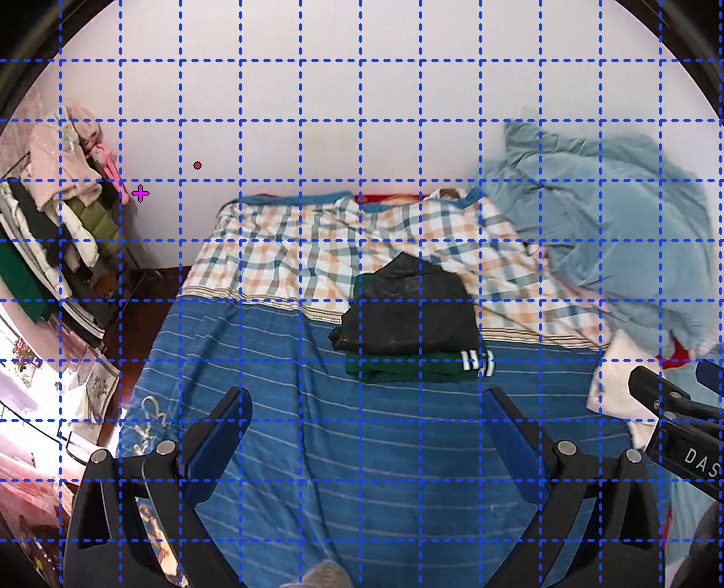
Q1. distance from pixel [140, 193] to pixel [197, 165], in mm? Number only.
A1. 445

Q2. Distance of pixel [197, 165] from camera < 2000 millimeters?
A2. yes

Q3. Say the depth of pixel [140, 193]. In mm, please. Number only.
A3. 988

